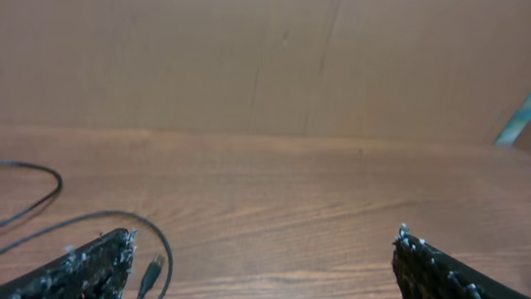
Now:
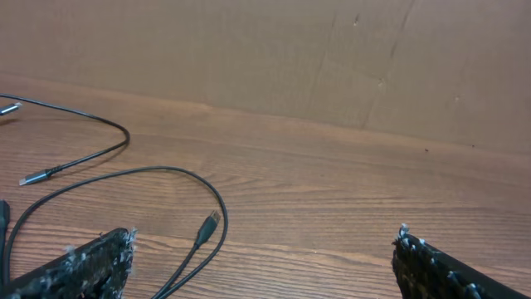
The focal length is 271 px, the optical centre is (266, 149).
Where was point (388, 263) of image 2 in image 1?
[324, 275]
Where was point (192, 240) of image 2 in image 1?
[136, 290]
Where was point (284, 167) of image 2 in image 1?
[227, 191]
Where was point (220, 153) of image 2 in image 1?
[162, 185]
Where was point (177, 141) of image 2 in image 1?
[116, 178]
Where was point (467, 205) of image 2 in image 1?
[393, 202]
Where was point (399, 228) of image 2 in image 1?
[334, 238]
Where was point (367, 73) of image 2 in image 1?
[301, 85]
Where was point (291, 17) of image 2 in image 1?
[221, 38]
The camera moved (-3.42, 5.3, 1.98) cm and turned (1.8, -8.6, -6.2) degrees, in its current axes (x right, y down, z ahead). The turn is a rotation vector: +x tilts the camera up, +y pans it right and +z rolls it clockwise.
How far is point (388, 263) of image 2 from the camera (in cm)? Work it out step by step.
Match in image 1: (324, 275)
Lens distortion: small
Corrected for the turn = (324, 275) rotated by (-1.8, 8.6, 6.2) degrees = (354, 299)
Disparity in y = 299 - 263 = 36 px
Pixels from centre = 299 - 149 = 150 px
Depth = (focal length * move down - pixels from centre * move ahead) / disparity = (271 * 5.3 - 150 * 1.98) / 36 = (1436.3 - 297) / 36 = 1139.3 / 36 = 31.6 cm
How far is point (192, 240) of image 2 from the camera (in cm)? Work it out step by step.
Match in image 1: (136, 290)
Lens distortion: small
Corrected for the turn = (136, 290) rotated by (-1.8, 8.6, 6.2) degrees = (167, 280)
Disparity in y = 280 - 240 = 40 px
Pixels from centre = 280 - 149 = 131 px
Depth = (focal length * move down - pixels from centre * move ahead) / disparity = (271 * 5.3 - 131 * 1.98) / 40 = (1436.3 - 259.38) / 40 = 1176.92 / 40 = 29.4 cm
